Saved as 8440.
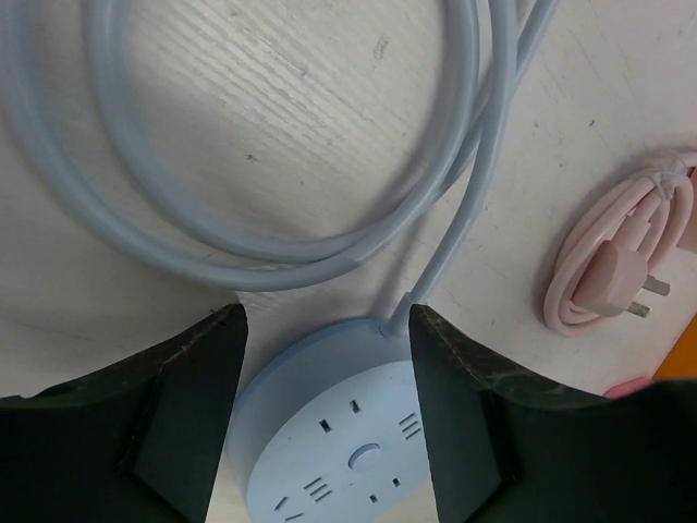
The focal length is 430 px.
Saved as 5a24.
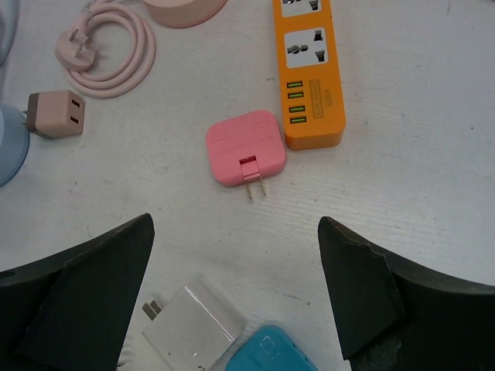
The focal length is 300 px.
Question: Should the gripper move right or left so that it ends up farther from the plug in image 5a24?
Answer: right

